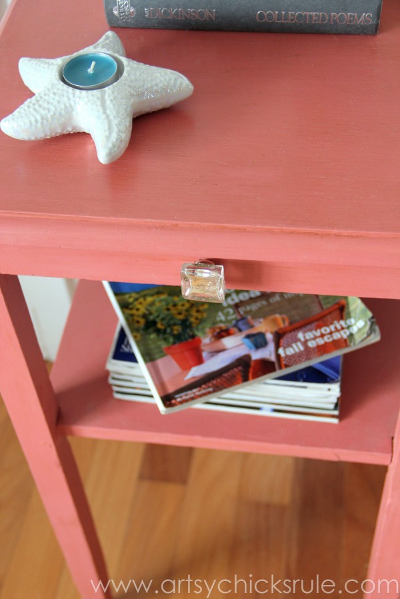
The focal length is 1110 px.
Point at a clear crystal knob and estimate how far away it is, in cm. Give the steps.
Location: (203, 281)
Edges: (181, 268), (224, 294)
Span in pixels = sqrt((224 - 181)^2 + (294 - 268)^2) = 50 px
Actual span ≈ 3.5 cm
Distance from the camera = focal length * actual span / span in pixels = 1110 * 3.5 / 50 = 77.7 cm
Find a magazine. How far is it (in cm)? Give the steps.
Location: (233, 338)
Edges: (131, 344), (377, 330)
Span in pixels = sqrt((377 - 131)^2 + (344 - 330)^2) = 246 px
Actual span ≈ 21.5 cm
Distance from the camera = focal length * actual span / span in pixels = 1110 * 21.5 / 246 = 97.0 cm
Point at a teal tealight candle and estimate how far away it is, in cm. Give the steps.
Location: (91, 71)
Edges: (63, 74), (117, 68)
Span in pixels = sqrt((117 - 63)^2 + (74 - 68)^2) = 54 px
Actual span ≈ 4.0 cm
Distance from the camera = focal length * actual span / span in pixels = 1110 * 4.0 / 54 = 82.2 cm
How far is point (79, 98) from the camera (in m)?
0.785
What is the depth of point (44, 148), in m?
0.793
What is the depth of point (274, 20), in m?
0.860
